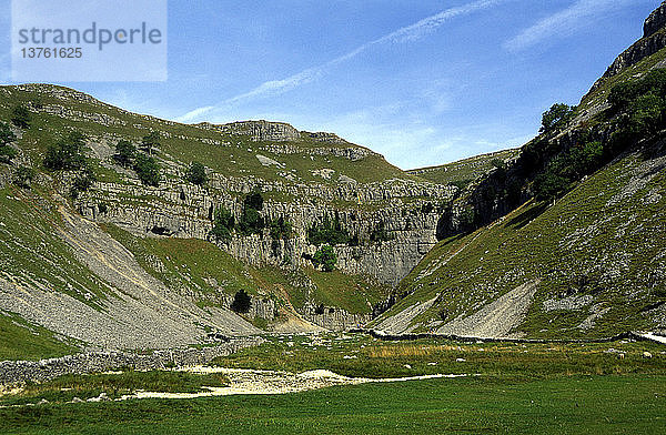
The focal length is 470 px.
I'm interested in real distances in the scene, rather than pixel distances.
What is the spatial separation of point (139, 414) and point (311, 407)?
31.9ft

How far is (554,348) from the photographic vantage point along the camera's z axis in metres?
53.3

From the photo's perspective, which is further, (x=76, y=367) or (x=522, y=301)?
(x=522, y=301)

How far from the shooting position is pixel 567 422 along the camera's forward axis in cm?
2000

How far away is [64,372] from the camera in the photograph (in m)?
40.3

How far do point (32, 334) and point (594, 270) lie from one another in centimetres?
7541

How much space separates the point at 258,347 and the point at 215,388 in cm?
4030

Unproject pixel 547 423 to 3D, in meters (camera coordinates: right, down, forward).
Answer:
(9.16, 8.78, 19.98)

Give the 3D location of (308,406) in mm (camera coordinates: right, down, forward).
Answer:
(-1543, 11692, 28953)

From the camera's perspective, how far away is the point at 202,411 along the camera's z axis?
27188mm

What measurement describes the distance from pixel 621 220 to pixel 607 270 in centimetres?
1251

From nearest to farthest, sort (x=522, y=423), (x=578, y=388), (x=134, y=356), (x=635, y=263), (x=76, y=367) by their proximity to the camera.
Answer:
(x=522, y=423)
(x=578, y=388)
(x=76, y=367)
(x=134, y=356)
(x=635, y=263)

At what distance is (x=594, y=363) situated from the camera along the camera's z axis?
134ft

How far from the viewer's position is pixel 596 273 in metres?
68.8

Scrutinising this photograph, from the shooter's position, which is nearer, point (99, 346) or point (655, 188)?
point (99, 346)

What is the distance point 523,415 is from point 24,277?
7166cm

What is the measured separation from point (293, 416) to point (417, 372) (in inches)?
864

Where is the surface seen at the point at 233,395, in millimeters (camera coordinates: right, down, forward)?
(-7101, 12735, 33500)

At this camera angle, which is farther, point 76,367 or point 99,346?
point 99,346

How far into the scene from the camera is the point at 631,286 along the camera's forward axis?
62.3 m

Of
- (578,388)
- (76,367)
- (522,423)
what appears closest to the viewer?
(522,423)

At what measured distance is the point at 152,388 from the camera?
3488 centimetres

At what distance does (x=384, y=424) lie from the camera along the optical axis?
21.6 metres
